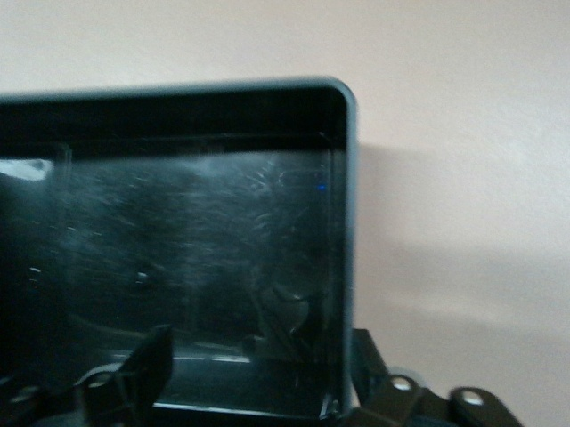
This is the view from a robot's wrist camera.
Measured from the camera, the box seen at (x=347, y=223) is 20 cm away.
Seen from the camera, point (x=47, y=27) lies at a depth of 27 cm.
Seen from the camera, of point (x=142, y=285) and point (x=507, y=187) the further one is point (x=142, y=285).
